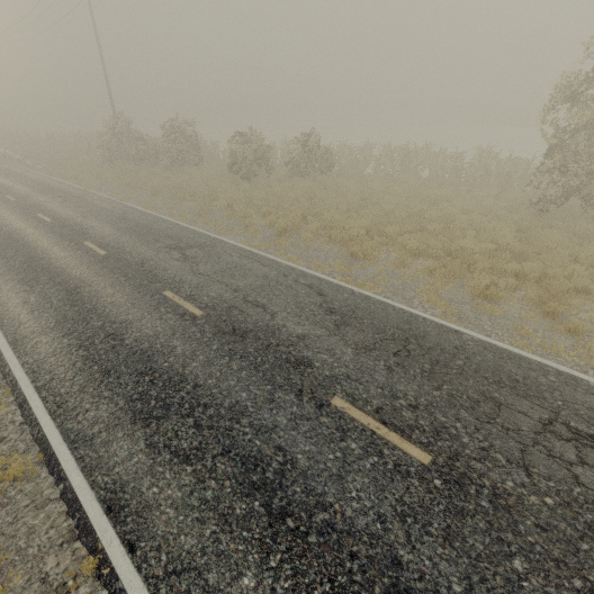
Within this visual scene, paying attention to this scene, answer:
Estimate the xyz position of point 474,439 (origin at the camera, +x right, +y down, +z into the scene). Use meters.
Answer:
(2.67, 2.14, 5.43)

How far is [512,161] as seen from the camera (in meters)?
19.7

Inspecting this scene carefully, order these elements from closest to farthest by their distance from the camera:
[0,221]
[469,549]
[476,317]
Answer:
[469,549] < [476,317] < [0,221]

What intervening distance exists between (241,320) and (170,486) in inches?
161

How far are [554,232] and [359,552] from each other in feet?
41.0

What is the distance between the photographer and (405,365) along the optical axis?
22.8 feet

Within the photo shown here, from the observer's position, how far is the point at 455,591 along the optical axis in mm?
3817

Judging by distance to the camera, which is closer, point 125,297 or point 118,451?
point 118,451

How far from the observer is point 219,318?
8.51m

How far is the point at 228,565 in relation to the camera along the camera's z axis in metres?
4.13

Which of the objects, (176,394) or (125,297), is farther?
(125,297)

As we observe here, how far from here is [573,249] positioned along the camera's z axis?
37.4 feet

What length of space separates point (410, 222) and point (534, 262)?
476cm

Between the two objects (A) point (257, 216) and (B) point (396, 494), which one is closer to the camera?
(B) point (396, 494)

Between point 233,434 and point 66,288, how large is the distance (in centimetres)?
759

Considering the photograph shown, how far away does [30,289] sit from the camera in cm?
1029

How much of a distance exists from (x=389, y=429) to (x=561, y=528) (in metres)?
2.27

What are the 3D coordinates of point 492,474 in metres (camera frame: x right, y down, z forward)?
(2.67, 2.43, 4.93)

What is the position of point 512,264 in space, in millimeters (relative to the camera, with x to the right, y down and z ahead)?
(6061, -901, 10223)

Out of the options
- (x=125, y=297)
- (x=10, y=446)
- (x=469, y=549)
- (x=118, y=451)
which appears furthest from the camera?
(x=125, y=297)

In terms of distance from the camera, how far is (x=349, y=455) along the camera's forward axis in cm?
526

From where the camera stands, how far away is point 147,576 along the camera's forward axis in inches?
161
